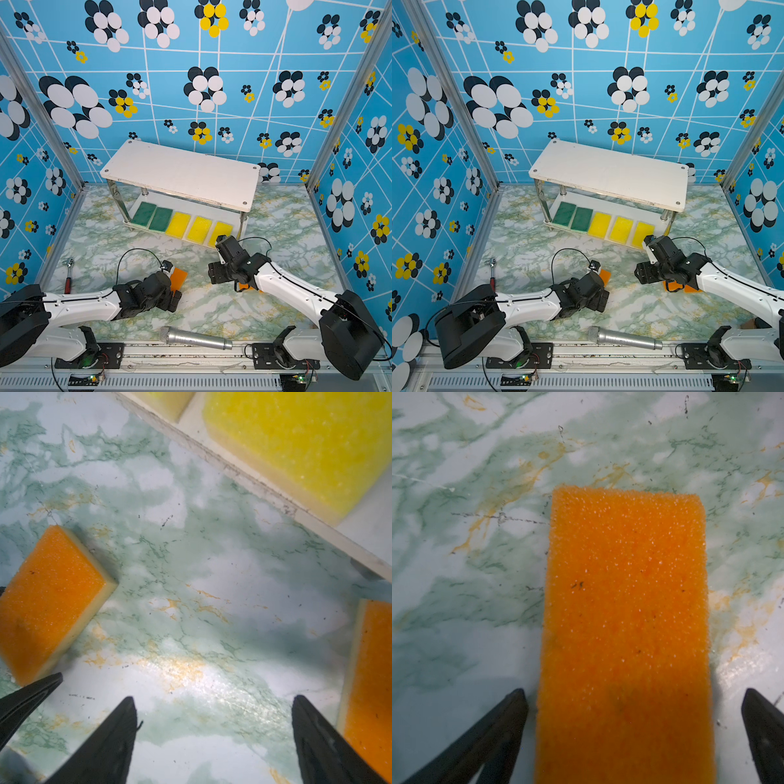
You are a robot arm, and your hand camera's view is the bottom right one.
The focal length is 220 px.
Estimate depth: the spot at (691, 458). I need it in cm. 11.3 centimetres
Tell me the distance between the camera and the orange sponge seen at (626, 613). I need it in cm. 9.2 centimetres
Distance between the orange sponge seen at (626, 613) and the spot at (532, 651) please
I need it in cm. 4.9 centimetres
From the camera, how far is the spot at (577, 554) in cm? 9.4 centimetres
